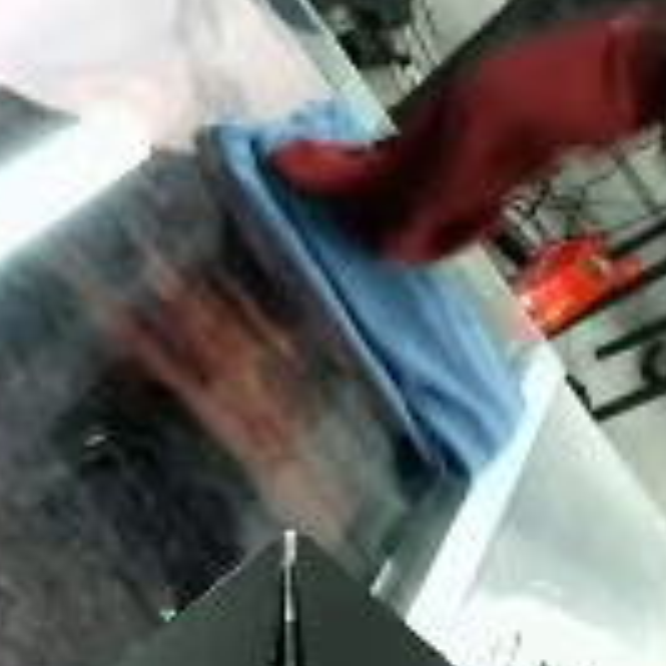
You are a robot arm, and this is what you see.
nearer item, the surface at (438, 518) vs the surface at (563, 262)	The surface at (438, 518).
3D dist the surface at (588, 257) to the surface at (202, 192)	1759 mm.
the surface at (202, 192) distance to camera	887 mm.
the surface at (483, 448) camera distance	961 mm.
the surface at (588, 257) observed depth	2530 mm.
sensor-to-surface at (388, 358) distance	958 mm.
